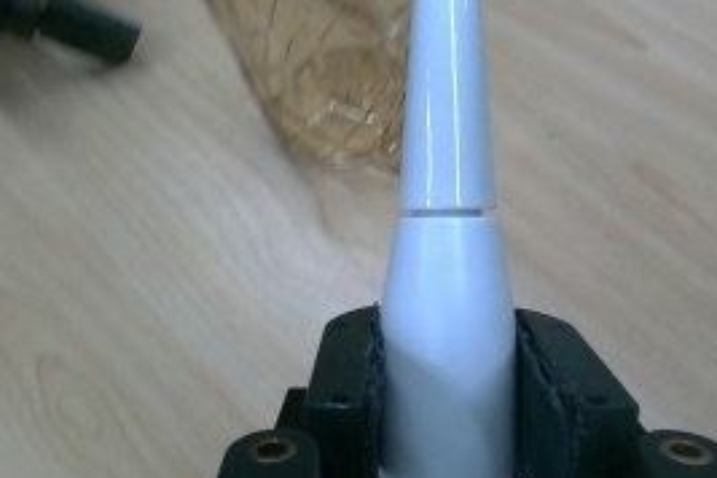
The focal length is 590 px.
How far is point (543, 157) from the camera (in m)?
0.244
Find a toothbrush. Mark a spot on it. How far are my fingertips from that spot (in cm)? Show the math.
Where the fingertips would meet: at (442, 353), depth: about 11.2 cm
Toothbrush: at (447, 299), depth: about 8.8 cm
Ahead = object depth - fingertip depth = 8.8 - 11.2 = -2.4 cm
Right of the fingertips: about -0.1 cm
Down from the fingertips: about -0.9 cm
Straight-line distance = sqrt(ahead^2 + right^2 + down^2) = sqrt((-2.4)^2 + (-0.1)^2 + (-0.9)^2) = 2.6 cm
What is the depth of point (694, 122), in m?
0.241
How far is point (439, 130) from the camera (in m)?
0.087
